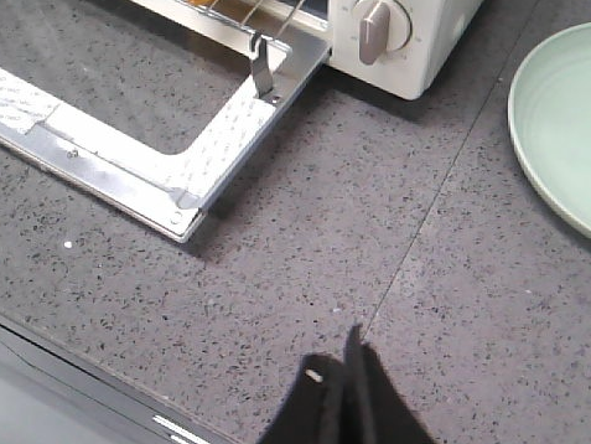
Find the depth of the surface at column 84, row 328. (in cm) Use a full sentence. The surface at column 84, row 328 is at a depth of 33.8cm.
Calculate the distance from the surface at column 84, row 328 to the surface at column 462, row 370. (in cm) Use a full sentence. Between the surface at column 84, row 328 and the surface at column 462, row 370, the distance is 20.6cm.
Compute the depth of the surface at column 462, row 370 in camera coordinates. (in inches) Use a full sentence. In this image, the depth of the surface at column 462, row 370 is roughly 12.8in.
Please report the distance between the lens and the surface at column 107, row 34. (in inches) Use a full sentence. In this image, the depth of the surface at column 107, row 34 is roughly 17.8in.
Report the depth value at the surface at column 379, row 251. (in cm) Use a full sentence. Along the camera's viewing axis, the surface at column 379, row 251 is 36.3cm out.
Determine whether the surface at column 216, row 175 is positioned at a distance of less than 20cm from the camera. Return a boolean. false
